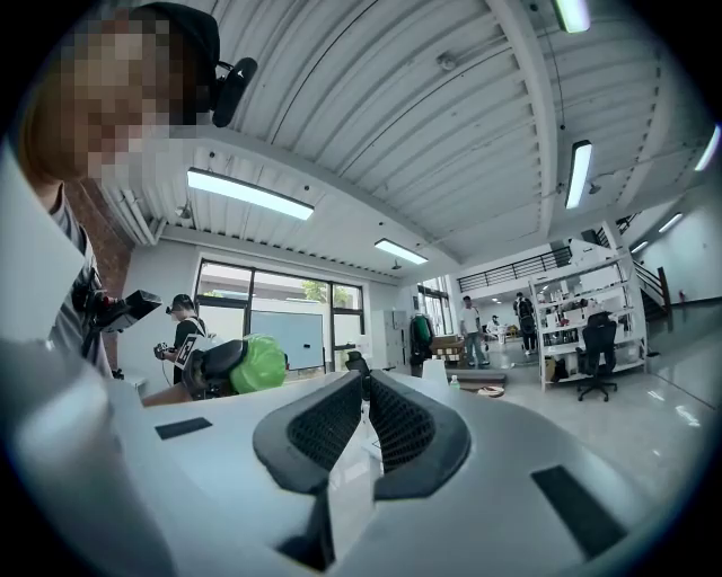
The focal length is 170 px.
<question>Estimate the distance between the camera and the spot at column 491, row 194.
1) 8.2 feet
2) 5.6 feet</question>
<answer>2</answer>
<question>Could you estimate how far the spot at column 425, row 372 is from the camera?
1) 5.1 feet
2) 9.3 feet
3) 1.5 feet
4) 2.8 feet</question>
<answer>4</answer>
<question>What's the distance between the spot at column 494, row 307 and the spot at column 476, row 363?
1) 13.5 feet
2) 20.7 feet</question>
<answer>1</answer>
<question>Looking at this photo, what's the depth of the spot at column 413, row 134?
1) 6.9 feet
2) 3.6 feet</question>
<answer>2</answer>
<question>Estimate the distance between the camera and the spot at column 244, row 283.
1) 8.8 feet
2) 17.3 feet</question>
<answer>1</answer>
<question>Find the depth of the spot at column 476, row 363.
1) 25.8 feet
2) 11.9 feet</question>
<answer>2</answer>
